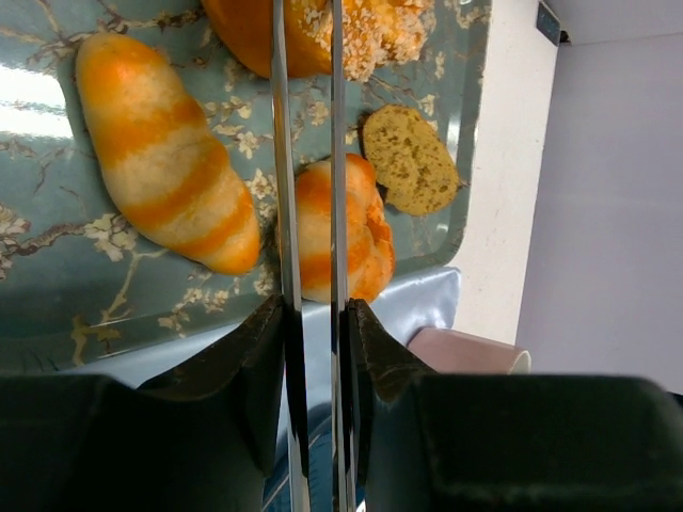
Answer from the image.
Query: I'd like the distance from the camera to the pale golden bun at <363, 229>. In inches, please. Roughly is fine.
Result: about 11 inches
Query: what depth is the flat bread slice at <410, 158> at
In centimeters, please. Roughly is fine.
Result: about 34 centimeters
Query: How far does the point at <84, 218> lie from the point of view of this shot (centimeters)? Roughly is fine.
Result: about 20 centimeters
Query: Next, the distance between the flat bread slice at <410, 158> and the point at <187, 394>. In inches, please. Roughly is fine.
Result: about 12 inches
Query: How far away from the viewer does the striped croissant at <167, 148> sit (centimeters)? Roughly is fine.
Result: about 18 centimeters
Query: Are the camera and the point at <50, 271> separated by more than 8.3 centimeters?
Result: yes
